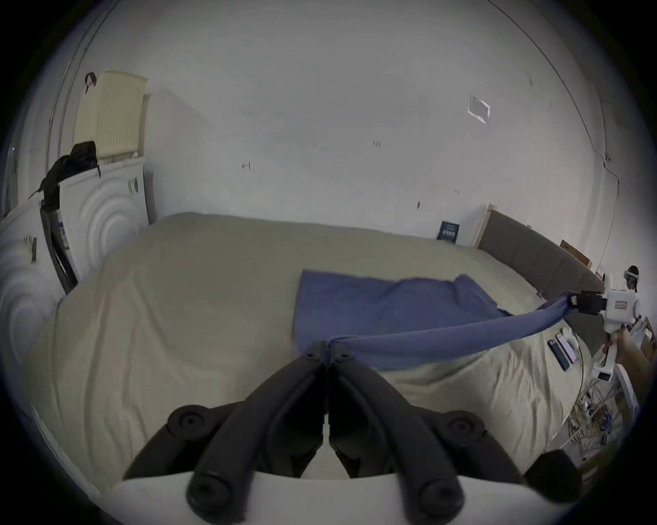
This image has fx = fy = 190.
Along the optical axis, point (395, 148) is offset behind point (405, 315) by 432 mm.
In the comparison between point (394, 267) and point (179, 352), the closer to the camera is point (179, 352).
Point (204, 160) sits 776 mm from the camera.
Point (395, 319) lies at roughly 424 mm from the camera.
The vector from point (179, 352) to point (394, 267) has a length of 664 mm.
